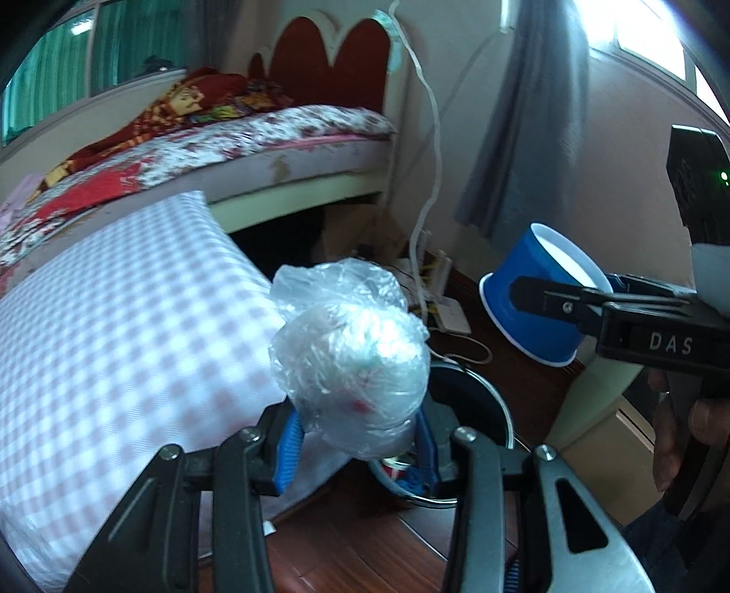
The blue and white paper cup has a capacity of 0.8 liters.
Input: distance camera the cup seen at (520, 262)
Give it in mm. Digits only.
Output: 135
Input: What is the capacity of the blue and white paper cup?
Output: The blue and white paper cup has a capacity of 0.8 liters.
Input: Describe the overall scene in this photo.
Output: A gripper holds a bundled clear plastic bag above a round bin in a bedroom with a dark wood floor. A bed with patterned bedding and a checked fabric surface are on the left. On the right, a second gripper held by a person's hand grips a blue and white cup near a grey curtain.
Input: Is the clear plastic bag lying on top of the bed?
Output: No, the gripper is holding it.
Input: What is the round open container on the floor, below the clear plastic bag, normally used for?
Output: Holding trash
